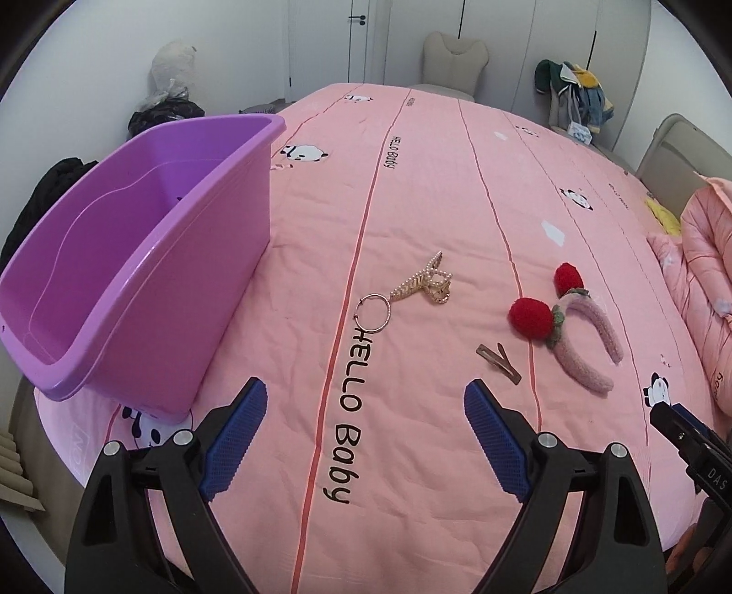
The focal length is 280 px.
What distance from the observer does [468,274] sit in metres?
0.392

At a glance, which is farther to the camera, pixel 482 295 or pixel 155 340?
pixel 482 295

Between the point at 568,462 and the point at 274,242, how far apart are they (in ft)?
1.360

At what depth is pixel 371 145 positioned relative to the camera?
620 millimetres

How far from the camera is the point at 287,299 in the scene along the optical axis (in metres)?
0.340

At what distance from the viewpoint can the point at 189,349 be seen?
0.727 ft

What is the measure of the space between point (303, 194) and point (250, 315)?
257 mm

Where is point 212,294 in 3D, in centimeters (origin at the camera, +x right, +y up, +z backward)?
(-15.3, 1.1, -24.8)

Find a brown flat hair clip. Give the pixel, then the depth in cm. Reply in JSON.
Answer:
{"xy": [499, 363], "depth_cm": 31.1}

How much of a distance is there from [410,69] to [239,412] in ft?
7.657

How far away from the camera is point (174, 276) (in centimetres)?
17.4

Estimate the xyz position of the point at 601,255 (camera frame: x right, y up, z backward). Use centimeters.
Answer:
(54.1, 11.5, -46.9)

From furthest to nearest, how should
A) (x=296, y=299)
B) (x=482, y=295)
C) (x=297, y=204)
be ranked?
(x=297, y=204), (x=482, y=295), (x=296, y=299)

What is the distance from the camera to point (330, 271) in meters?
0.372

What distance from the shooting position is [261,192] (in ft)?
0.993

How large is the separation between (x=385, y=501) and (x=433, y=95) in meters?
1.541

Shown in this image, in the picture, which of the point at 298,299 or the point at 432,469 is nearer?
the point at 432,469

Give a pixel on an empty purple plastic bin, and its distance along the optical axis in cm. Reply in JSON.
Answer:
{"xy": [137, 279], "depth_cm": 11.9}

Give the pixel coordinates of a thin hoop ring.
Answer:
(376, 313)

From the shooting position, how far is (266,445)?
0.237 metres
